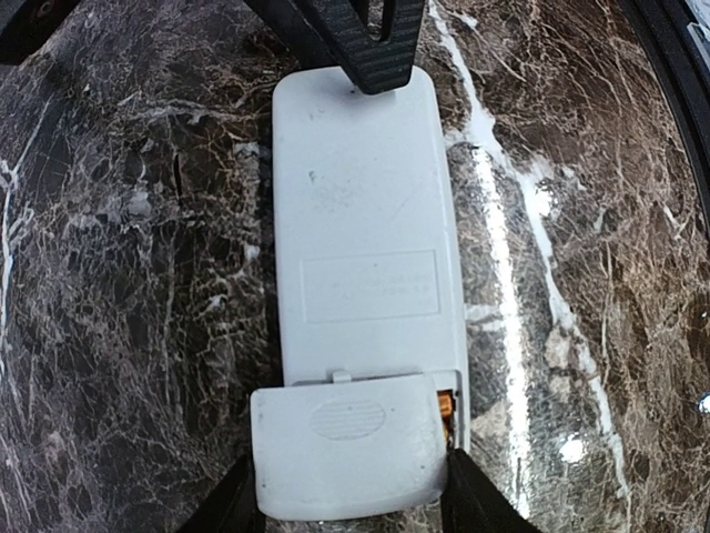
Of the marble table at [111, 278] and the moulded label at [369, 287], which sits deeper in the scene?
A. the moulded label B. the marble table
B
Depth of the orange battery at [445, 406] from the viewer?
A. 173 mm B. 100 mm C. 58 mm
B
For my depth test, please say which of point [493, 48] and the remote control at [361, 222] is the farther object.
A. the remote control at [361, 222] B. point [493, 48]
B
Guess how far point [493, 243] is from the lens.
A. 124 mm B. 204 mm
A
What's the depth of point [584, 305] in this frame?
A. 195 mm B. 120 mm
B
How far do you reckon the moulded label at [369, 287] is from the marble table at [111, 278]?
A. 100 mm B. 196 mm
A
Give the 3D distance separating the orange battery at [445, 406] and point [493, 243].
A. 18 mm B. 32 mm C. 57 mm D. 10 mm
C
